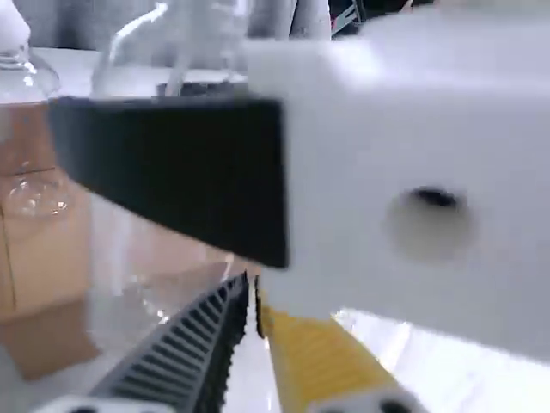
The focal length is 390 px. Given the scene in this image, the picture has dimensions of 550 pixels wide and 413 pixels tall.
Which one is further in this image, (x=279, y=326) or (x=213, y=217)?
(x=279, y=326)

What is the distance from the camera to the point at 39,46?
39.4 cm

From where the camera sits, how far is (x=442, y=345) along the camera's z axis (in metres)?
0.248

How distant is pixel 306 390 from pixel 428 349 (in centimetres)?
19.1

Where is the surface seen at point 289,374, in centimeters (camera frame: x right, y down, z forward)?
(0.3, 3.8, 8.8)

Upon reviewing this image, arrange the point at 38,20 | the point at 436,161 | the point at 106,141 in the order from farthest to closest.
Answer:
the point at 38,20 → the point at 106,141 → the point at 436,161

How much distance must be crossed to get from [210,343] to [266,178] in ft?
0.178

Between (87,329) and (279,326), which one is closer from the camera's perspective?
(279,326)

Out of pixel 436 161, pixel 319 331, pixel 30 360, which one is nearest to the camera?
pixel 436 161

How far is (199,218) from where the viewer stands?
0.066 metres

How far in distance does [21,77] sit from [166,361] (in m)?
0.175

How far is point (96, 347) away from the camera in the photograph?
200mm

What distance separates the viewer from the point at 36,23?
378mm

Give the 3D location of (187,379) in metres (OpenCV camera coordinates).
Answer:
(-0.019, 0.036, 0.083)

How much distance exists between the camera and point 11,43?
0.584 ft

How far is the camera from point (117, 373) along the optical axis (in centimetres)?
8.2

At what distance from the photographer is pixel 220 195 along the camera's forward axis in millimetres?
63

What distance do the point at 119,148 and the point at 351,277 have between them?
46 mm

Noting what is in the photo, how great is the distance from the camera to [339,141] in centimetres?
5.3

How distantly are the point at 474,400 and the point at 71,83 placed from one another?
41.4 cm

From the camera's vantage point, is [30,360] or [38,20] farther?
[38,20]

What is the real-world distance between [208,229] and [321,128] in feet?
0.086

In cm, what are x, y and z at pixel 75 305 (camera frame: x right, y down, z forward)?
(-9.6, 4.6, 18.6)
